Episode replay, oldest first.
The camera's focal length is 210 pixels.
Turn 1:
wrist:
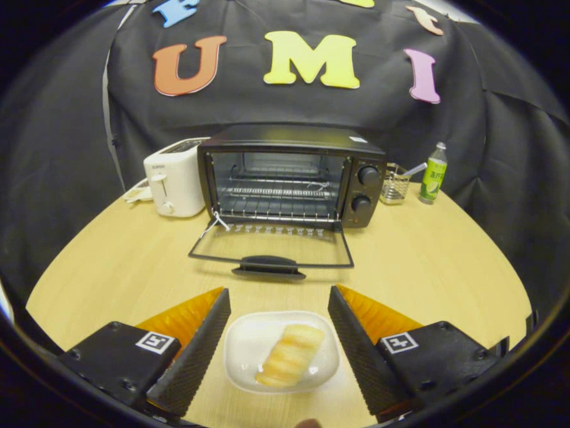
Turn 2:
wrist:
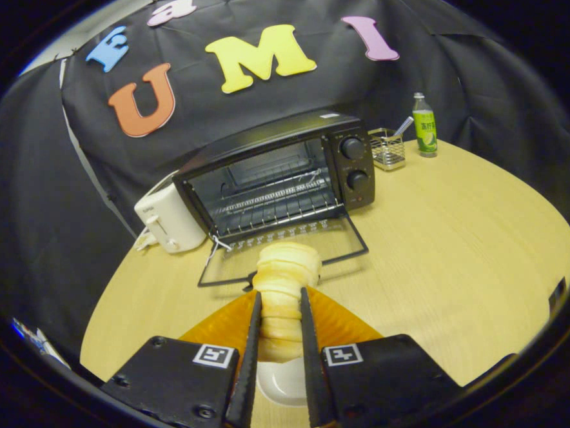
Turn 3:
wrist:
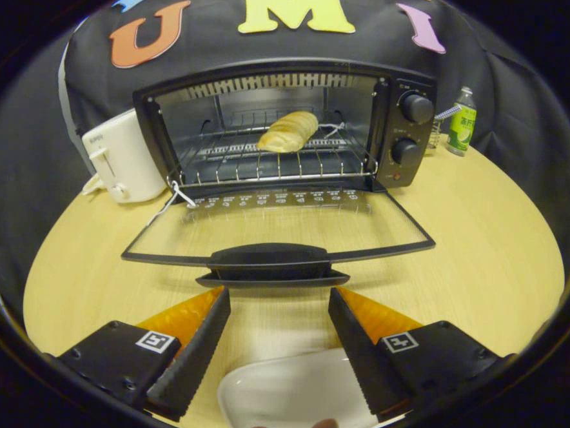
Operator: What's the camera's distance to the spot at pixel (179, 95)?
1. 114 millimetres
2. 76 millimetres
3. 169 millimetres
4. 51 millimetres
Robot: 3.
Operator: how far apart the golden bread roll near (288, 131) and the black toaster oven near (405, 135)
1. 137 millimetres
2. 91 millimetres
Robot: 1.
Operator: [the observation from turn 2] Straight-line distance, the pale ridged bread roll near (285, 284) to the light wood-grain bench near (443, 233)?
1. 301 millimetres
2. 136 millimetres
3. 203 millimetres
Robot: 1.
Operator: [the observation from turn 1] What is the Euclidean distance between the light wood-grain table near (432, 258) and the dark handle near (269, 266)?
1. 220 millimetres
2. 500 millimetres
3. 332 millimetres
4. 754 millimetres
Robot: 3.
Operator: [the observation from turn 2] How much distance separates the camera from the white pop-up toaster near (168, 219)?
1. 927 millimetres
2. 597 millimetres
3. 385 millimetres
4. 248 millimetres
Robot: 3.
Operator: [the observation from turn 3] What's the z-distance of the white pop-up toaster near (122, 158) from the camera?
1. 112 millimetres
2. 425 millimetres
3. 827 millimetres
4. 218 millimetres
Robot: 4.
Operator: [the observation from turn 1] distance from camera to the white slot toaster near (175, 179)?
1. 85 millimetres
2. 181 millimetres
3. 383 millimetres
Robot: 3.
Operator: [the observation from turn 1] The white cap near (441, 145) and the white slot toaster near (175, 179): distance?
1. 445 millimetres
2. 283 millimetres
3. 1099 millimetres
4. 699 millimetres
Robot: 4.
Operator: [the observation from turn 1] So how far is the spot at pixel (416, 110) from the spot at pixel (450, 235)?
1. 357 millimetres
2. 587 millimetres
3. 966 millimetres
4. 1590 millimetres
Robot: 2.
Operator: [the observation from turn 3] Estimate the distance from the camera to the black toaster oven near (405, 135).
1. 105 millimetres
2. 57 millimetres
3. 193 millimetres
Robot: 3.
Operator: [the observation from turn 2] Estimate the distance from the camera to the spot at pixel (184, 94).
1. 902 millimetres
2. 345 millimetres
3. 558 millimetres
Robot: 3.
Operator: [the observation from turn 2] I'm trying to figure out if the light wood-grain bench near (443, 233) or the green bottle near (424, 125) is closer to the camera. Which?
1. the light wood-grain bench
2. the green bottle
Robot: 1.
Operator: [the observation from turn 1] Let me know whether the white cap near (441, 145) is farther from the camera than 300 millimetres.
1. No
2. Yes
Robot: 2.
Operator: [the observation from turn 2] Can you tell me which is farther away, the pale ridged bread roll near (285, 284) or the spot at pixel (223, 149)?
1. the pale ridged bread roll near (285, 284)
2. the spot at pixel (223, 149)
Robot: 2.
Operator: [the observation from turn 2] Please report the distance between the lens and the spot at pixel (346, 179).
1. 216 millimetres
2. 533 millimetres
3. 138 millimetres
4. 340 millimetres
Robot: 4.
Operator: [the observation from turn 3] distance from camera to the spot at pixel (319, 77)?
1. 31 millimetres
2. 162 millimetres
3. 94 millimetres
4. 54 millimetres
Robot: 2.
